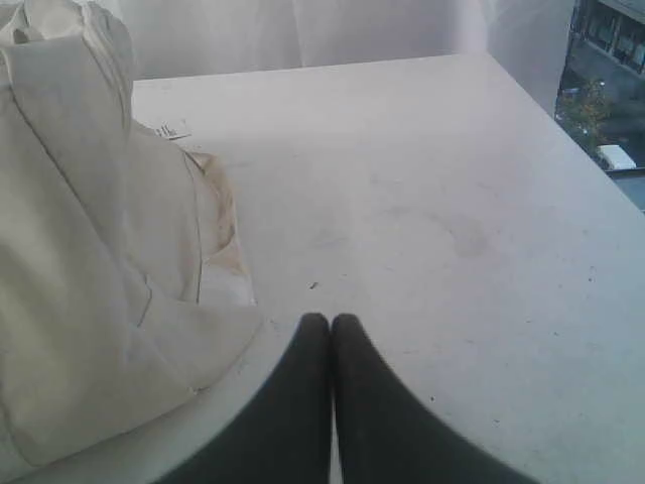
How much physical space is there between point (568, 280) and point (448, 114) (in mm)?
275

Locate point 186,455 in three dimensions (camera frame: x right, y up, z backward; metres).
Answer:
(-0.069, -0.121, -0.257)

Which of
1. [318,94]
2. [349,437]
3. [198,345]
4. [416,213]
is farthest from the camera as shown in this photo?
[318,94]

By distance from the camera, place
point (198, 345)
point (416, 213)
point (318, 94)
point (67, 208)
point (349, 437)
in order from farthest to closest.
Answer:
point (318, 94) > point (416, 213) > point (198, 345) > point (67, 208) > point (349, 437)

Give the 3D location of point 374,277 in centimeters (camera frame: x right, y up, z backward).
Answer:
(3.8, -4.2, -35.6)

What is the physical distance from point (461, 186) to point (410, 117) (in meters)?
0.146

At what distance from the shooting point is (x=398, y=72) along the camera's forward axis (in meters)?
0.681

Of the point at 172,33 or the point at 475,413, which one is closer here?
the point at 475,413

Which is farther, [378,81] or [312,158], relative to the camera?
[378,81]

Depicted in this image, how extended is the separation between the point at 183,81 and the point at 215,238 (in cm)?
37.7

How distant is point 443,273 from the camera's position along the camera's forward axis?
1.171ft

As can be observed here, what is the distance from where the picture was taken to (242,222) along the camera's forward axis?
16.42 inches

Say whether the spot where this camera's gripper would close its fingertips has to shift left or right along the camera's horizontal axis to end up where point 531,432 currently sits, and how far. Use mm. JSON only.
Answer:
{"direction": "right", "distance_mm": 107}

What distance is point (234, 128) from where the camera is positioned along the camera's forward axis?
56.1 cm

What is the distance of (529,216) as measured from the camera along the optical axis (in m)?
0.407

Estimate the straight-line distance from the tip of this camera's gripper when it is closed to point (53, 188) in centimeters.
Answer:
15.7

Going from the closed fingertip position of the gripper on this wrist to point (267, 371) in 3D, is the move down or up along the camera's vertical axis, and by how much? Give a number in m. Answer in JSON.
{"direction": "down", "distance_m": 0.057}

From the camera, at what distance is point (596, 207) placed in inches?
16.27

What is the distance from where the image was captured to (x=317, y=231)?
0.403 meters

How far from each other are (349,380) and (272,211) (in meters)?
0.348

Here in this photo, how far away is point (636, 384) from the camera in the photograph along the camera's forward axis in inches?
10.97

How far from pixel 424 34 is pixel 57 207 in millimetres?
633

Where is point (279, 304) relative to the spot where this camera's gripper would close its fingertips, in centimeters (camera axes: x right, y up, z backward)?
(-3.0, -2.4, -21.9)

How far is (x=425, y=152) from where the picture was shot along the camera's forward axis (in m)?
0.499

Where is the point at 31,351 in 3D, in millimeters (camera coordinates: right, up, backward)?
(-126, -57, -218)

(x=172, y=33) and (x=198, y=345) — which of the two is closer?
(x=198, y=345)

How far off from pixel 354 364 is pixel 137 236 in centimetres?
23.2
